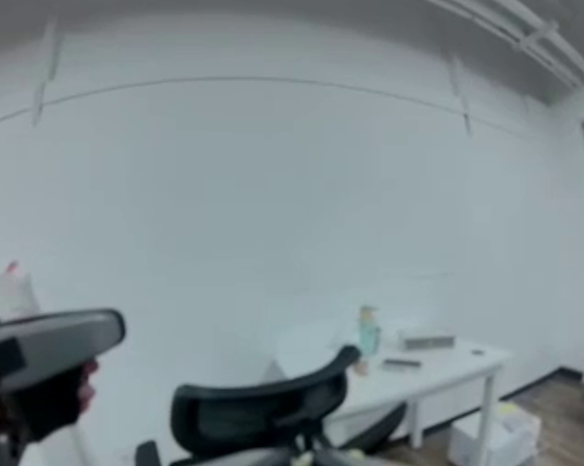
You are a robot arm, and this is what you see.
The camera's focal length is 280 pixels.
Measured from the camera, point <390, 347> sits behind the chair seen at <256, 400> by 0.863 metres.
A string stretched from point <212, 340> to the chair seen at <256, 400> would measure 0.974 metres.
The z-distance from the camera to point <212, 340> is 1.188 metres.
Between point <140, 243> and point <415, 88>, the one closer to the camera is point <140, 243>.
The picture puts point <256, 367> at a depth of 1.212 metres.
The distance between the lens and point <182, 164> is 1.286 metres.
Looking through the camera, point <153, 248> is about 1.196 metres away.
